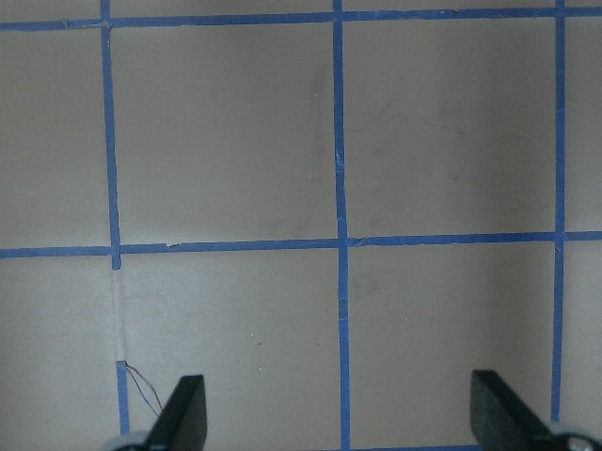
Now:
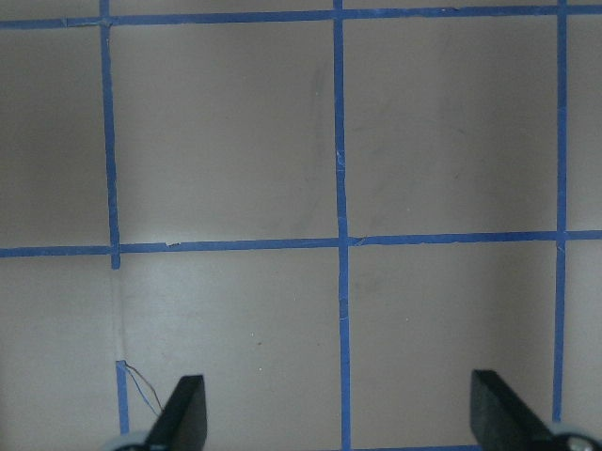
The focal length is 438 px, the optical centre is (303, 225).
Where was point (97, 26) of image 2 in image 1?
[98, 28]
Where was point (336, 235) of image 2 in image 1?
[335, 236]
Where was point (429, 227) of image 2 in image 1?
[428, 228]
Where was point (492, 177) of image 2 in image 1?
[491, 178]
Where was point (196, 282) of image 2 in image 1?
[196, 283]
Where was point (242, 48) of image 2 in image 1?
[242, 50]
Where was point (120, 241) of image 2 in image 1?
[121, 242]
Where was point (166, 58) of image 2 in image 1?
[167, 60]
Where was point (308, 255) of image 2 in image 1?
[307, 255]
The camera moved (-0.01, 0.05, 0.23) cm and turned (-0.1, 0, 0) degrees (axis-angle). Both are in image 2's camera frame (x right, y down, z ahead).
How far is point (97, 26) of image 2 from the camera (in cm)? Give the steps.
Same point in image 1: (98, 28)
Lens distortion: small
Without the rotation = (98, 28) rotated by (0.1, 0, 0) degrees = (98, 27)
Disparity in x = 98 − 97 = 1 px, too small to triangulate
Depth by eye ≈ 45.2 cm
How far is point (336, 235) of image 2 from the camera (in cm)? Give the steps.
Same point in image 1: (335, 236)
Lens distortion: small
Without the rotation = (335, 236) rotated by (0.1, 0, 0) degrees = (335, 235)
Disparity in x = 335 − 336 = -1 px, too small to triangulate
Depth by eye ≈ 47.2 cm
